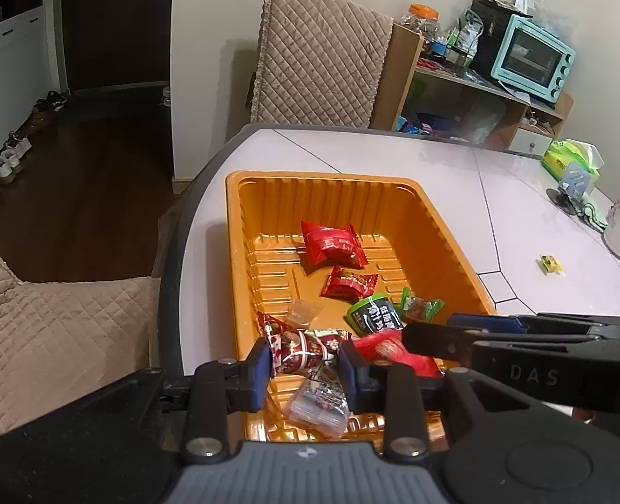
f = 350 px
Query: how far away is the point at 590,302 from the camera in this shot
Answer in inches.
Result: About 16.1 inches from the camera.
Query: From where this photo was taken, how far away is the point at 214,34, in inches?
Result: 42.7 inches from the camera.
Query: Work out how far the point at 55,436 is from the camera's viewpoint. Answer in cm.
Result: 5.1 centimetres, roughly.
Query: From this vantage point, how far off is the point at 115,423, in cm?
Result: It's 6.0 centimetres away.
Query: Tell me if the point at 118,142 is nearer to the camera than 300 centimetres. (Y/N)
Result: Y
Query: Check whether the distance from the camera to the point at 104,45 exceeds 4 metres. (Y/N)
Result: N
